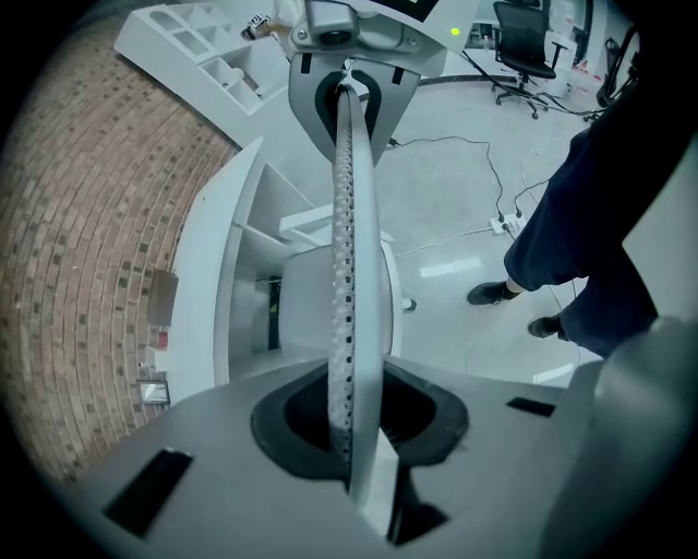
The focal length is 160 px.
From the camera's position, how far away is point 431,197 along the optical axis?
878mm

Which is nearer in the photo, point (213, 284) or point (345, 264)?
point (345, 264)

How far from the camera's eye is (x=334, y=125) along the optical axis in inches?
4.36

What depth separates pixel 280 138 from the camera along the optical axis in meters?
0.902

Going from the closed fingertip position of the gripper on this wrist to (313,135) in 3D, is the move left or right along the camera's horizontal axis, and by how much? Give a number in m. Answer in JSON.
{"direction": "left", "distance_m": 0.040}

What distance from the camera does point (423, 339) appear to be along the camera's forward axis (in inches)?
29.41

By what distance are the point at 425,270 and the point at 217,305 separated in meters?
0.875

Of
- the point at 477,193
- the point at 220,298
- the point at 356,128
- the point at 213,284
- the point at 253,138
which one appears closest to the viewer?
the point at 356,128

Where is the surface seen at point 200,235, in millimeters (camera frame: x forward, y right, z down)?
(457, -540, -146)

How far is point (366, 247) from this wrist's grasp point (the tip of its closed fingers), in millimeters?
74

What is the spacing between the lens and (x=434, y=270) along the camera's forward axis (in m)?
0.797

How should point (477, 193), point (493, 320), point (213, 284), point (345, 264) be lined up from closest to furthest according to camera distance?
point (345, 264) → point (213, 284) → point (493, 320) → point (477, 193)

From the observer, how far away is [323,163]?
116.4 centimetres

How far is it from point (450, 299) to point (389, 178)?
865 mm

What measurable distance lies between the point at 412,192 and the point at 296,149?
902 mm

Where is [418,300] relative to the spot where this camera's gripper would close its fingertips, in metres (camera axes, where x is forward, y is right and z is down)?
(0.689, 0.331, 0.072)

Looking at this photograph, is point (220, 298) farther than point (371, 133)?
Yes

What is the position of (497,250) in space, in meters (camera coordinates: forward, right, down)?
(0.679, 0.752, -0.132)

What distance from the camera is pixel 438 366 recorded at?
686mm

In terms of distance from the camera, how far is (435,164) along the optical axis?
90.5 centimetres

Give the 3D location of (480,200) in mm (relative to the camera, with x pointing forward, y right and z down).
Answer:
(754, 739, -436)

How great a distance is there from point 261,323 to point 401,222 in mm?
1084

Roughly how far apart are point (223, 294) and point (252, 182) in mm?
389

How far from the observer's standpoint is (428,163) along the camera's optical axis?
92.9 centimetres

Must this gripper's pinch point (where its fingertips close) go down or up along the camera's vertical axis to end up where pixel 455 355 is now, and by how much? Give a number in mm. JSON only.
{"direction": "down", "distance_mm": 325}

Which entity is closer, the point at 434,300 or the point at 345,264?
the point at 345,264

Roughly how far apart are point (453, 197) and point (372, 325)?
1073 mm
